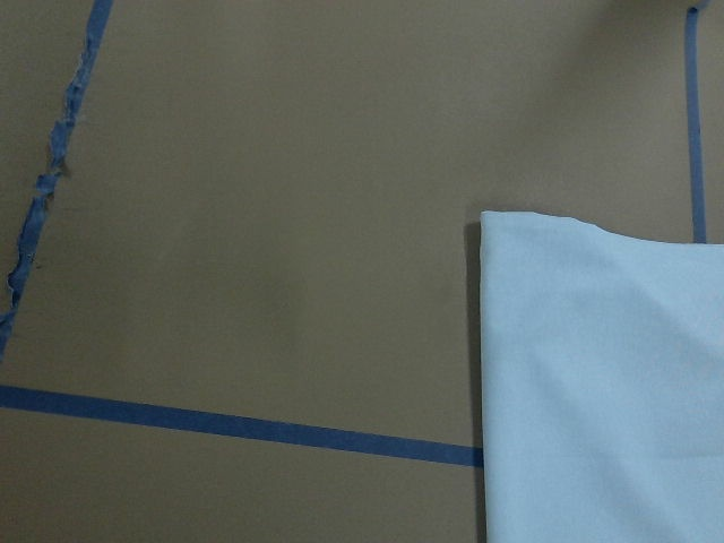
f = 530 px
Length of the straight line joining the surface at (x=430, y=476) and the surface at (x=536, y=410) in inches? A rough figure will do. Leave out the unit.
3

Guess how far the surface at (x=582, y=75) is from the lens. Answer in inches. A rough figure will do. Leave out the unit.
14

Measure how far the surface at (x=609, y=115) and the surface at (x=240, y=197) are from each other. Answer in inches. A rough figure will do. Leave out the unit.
10

